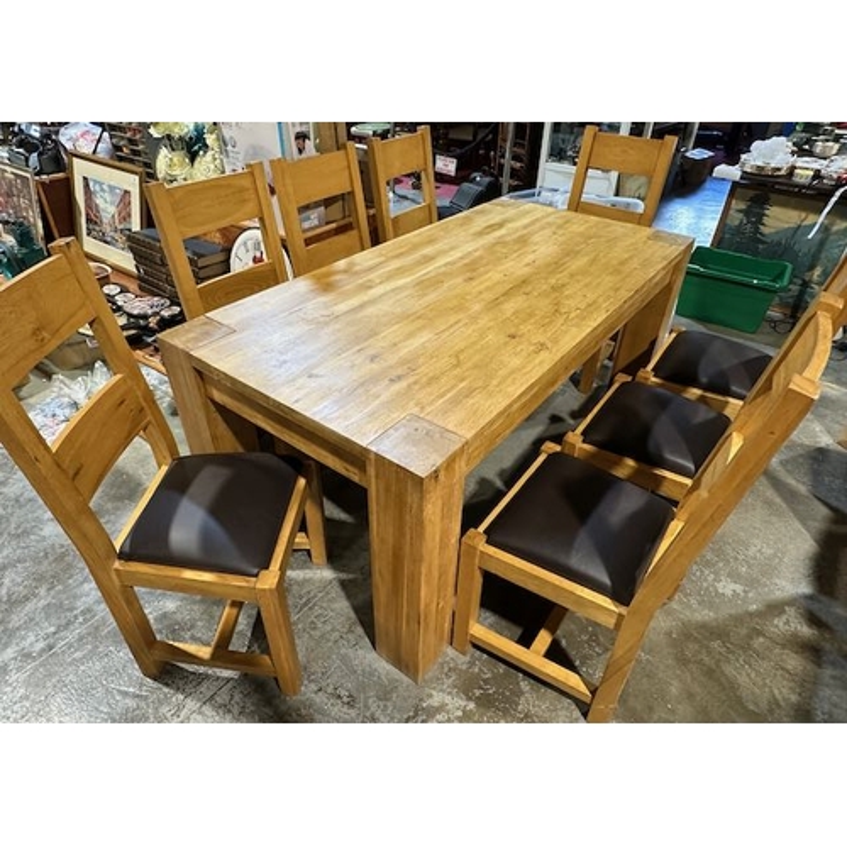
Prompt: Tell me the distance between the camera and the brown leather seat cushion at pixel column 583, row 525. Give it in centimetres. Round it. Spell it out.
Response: one hundred eighty-four centimetres

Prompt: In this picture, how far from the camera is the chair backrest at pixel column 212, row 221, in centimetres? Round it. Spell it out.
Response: two hundred twenty-eight centimetres

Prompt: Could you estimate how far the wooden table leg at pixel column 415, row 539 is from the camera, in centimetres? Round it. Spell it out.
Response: one hundred sixty-seven centimetres

